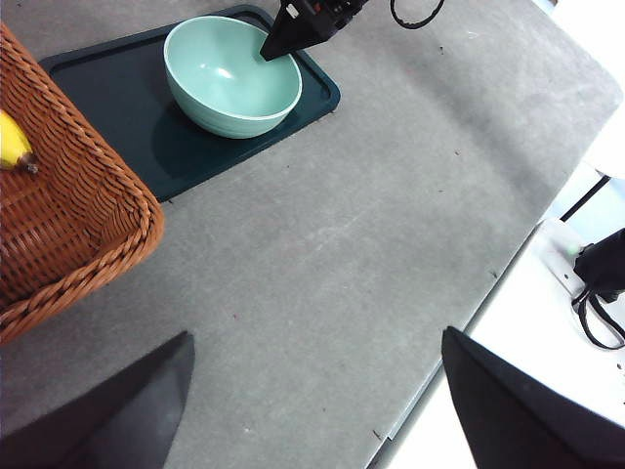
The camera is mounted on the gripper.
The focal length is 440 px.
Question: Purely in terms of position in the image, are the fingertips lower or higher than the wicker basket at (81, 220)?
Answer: Lower

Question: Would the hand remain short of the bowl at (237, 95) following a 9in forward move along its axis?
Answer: Yes

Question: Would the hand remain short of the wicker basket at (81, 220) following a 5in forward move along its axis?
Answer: Yes

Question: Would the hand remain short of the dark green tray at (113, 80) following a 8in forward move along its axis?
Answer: Yes

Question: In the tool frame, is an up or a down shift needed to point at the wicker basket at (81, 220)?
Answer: down

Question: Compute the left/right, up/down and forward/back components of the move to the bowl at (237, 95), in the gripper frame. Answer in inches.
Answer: 3.3 to the left; 1.8 up; 14.2 forward

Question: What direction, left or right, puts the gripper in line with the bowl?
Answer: left

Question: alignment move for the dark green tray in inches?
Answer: 7.4 to the left; 2.4 up

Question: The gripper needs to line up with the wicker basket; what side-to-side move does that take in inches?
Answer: 6.8 to the left

